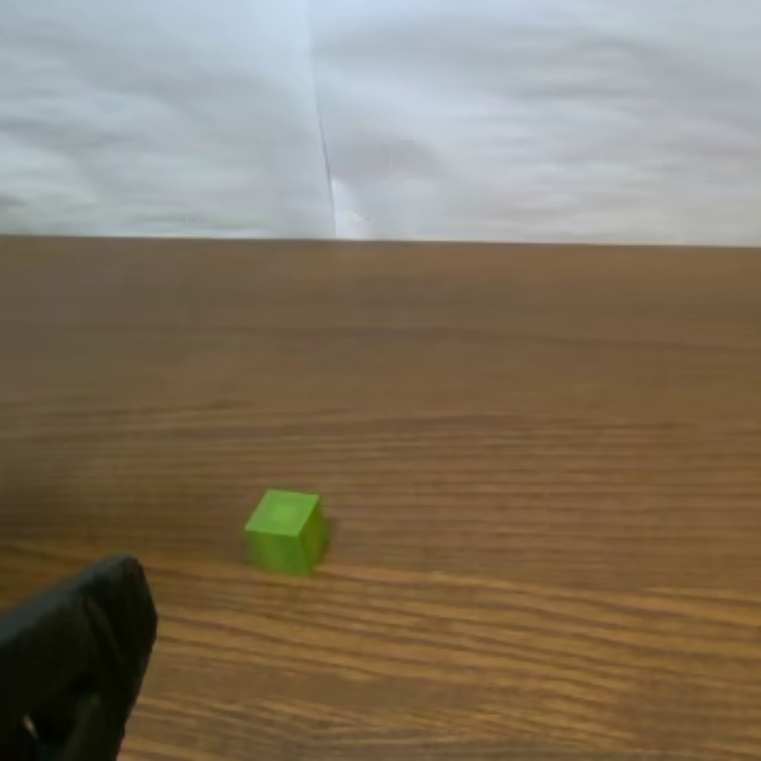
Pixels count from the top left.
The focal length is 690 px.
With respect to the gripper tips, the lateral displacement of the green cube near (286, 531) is 0.091 meters to the left.
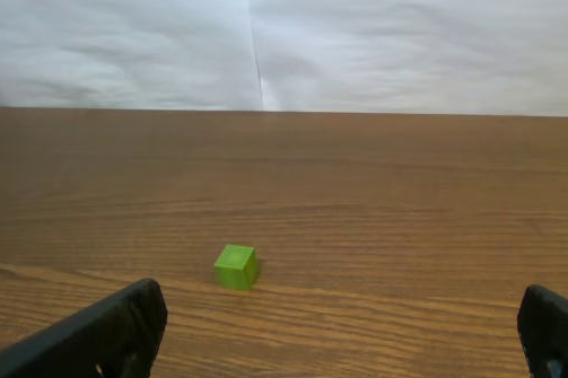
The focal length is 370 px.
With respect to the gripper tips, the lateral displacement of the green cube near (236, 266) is 0.091 meters to the left.
